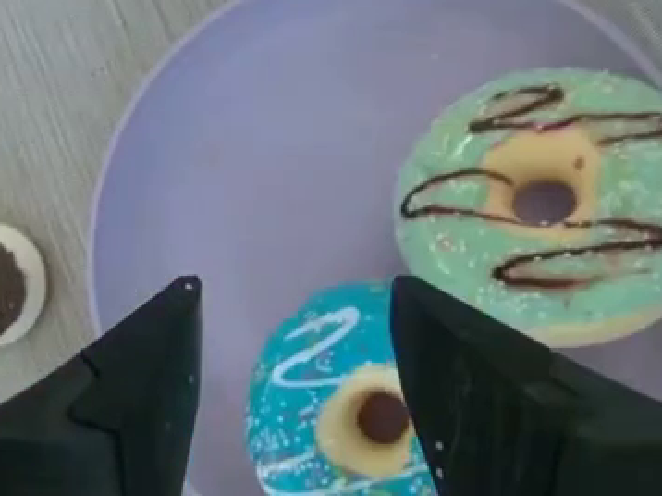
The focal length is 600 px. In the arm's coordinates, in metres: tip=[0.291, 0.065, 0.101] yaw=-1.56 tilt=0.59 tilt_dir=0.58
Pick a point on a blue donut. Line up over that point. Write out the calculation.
Blue donut: at (372, 411)
Where the gripper would land: (373, 304)
Offset right in the image ≈ -0.001 m
Offset up in the image ≈ -0.033 m
Image right, in the arm's axes = (cos(yaw), sin(yaw)) = (cos(-1.56), sin(-1.56)) = (0.011, -1.000)
Image up, in the arm's axes = (-sin(yaw), cos(yaw)) = (1.000, 0.011)
Move = offset right · image right + offset up · image up = -0.001 · (0.011, -1.000) + (-0.033) · (1.000, 0.011) = (-0.033, 0.001) m
Goal = tip + move = (0.291, 0.065) + (-0.033, 0.001) = (0.258, 0.066) m
Length of the move = √((-0.033)² + 0.001²) = 0.033 m
Lined up before the move (within 0.02 m)? 0.033 ≥ 0.02, so no
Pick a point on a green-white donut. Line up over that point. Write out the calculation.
Green-white donut: at (559, 204)
Where the gripper would land: (373, 304)
Offset right in the image ≈ 0.053 m
Offset up in the image ≈ 0.028 m
Image right, in the arm's axes = (cos(yaw), sin(yaw)) = (cos(-1.56), sin(-1.56)) = (0.011, -1.000)
Image up, in the arm's axes = (-sin(yaw), cos(yaw)) = (1.000, 0.011)
Move = offset right · image right + offset up · image up = 0.053 · (0.011, -1.000) + 0.028 · (1.000, 0.011) = (0.029, -0.053) m
Goal = tip + move = (0.291, 0.065) + (0.029, -0.053) = (0.320, 0.012) m
Length of the move = √(0.029² + (-0.053)²) = 0.060 m
Lined up before the move (within 0.02 m)? 0.060 ≥ 0.02, so no
